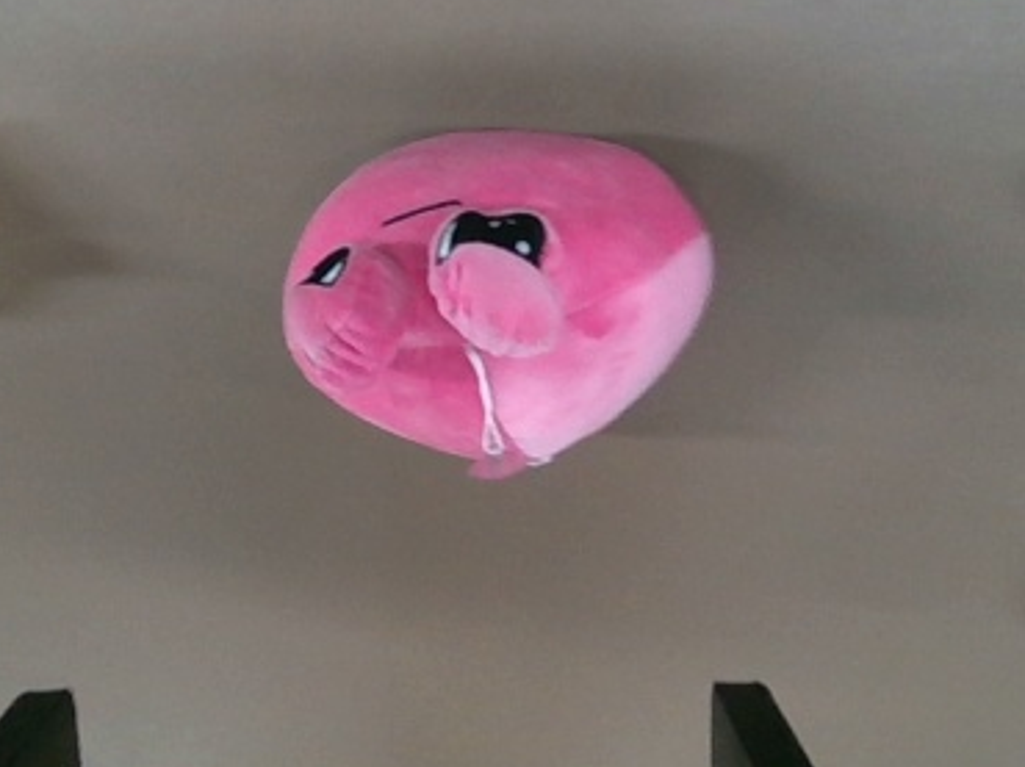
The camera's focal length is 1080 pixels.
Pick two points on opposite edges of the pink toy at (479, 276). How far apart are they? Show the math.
True span ≈ 15.8 cm
Edges: (326, 199), (663, 368)
Span in pixels = √((663 - 326)² + (368 - 199)²) = 377 px
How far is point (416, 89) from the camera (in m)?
0.539
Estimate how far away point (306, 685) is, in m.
0.664
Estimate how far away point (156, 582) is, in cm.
67.1
